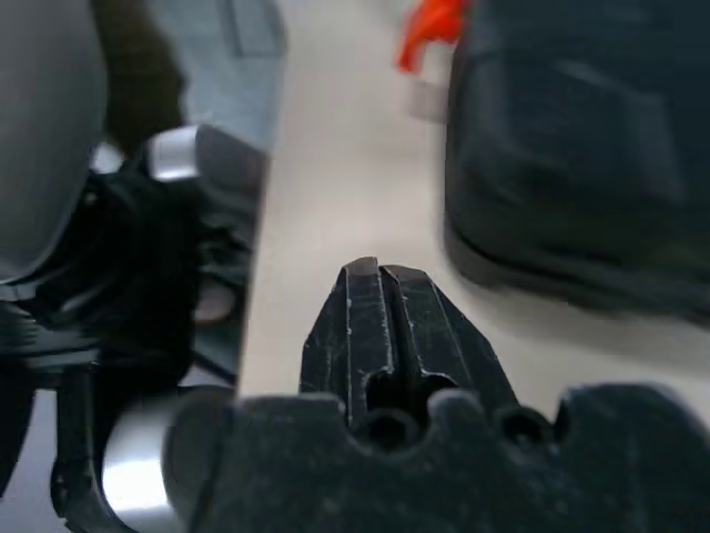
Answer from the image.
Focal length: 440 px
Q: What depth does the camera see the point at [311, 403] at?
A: 6.2 centimeters
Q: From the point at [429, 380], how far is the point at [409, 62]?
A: 19.9 centimeters
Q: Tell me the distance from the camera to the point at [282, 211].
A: 20.6 centimeters
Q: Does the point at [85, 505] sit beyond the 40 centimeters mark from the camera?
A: no
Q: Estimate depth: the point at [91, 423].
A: 25.9 centimeters
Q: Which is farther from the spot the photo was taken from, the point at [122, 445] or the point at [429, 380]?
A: the point at [122, 445]
